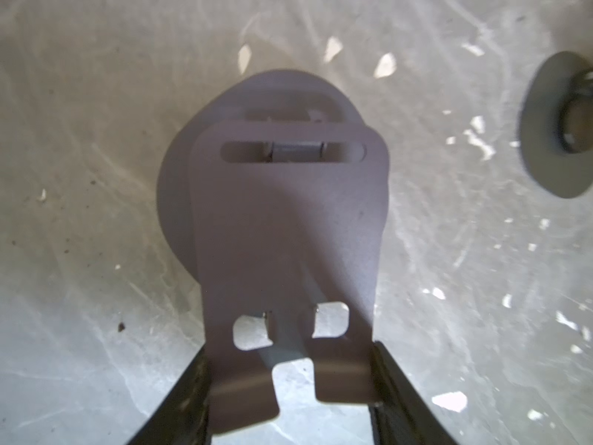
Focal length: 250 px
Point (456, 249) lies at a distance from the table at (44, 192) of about 20.2 centimetres.
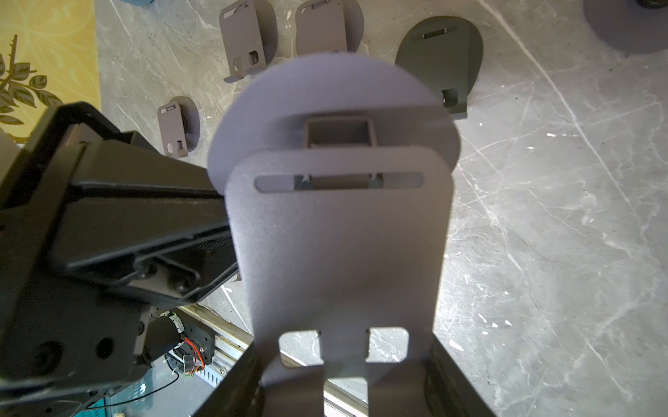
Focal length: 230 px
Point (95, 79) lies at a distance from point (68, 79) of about 3.9 centimetres.
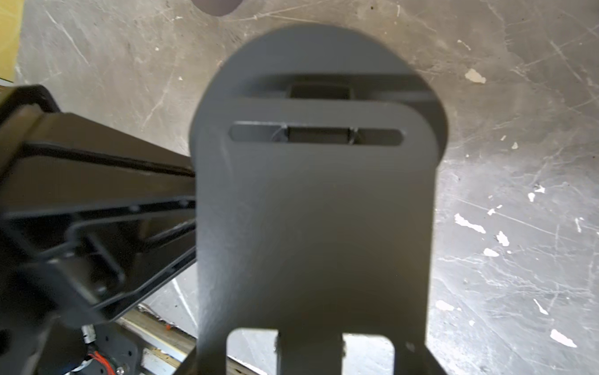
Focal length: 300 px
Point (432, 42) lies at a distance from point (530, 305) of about 20.4 centimetres.
